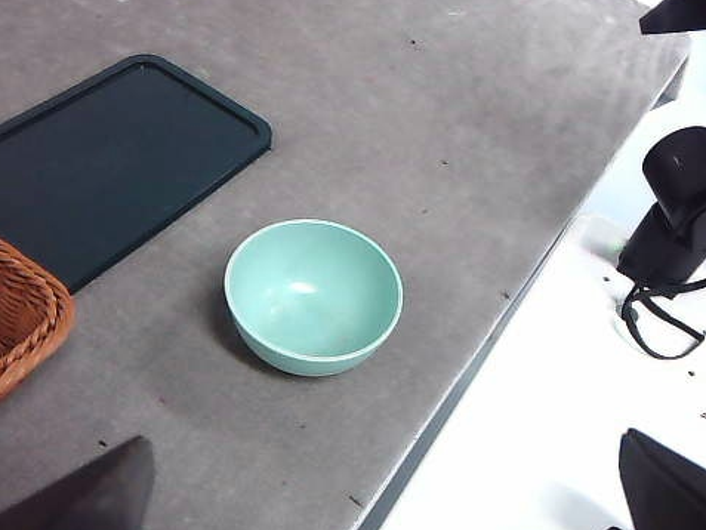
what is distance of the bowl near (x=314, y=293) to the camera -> 51.3cm.
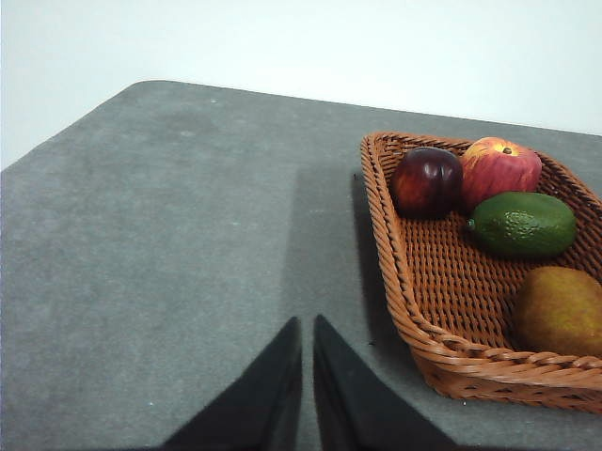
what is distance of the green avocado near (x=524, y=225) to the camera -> 32.7cm.
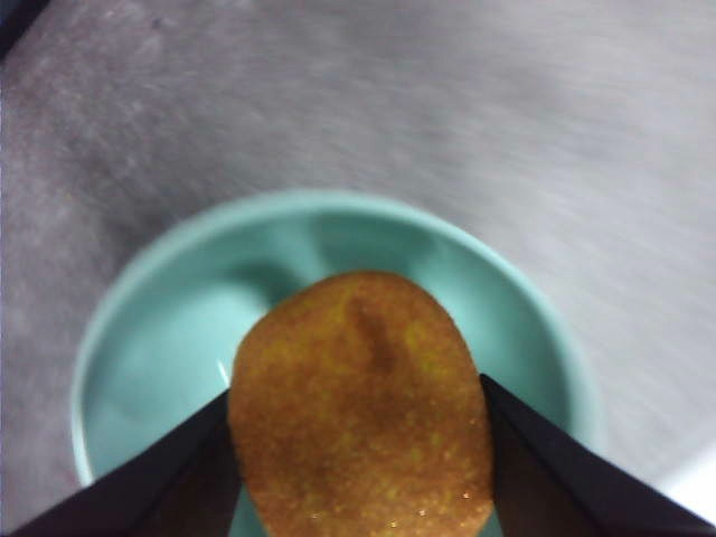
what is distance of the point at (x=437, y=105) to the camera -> 16.0cm.
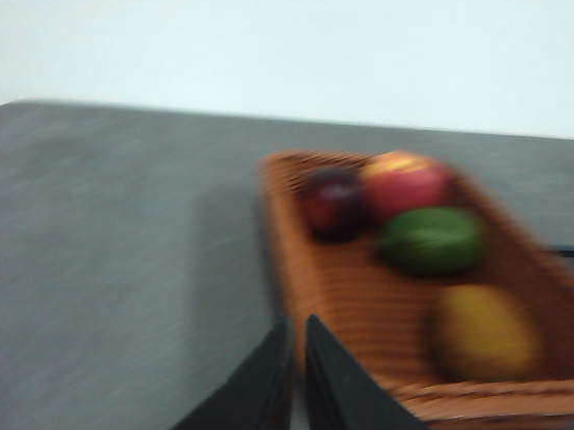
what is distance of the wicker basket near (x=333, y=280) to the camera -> 36.2cm.
